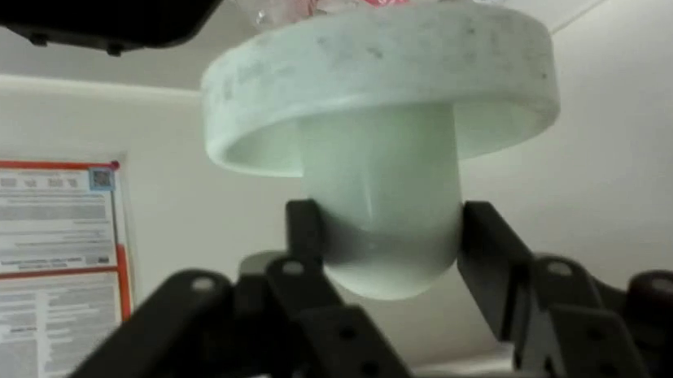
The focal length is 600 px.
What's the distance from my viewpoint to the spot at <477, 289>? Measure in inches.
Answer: Approximately 6.3 in.
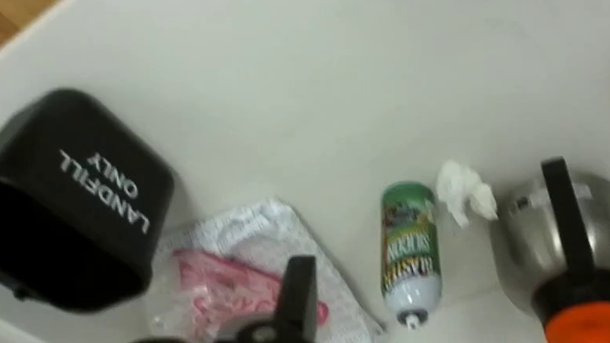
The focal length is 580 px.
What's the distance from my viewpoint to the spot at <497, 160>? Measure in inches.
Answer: Approximately 26.4 in.
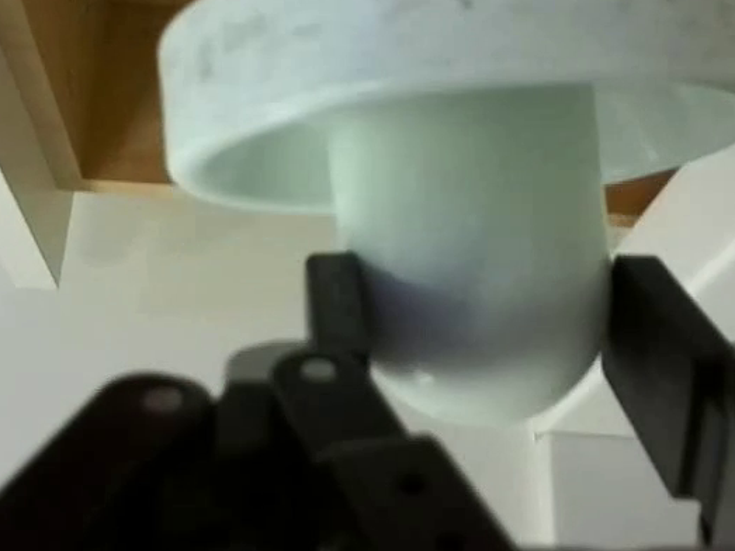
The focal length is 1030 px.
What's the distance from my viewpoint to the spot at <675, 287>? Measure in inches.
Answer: Approximately 6.1 in.
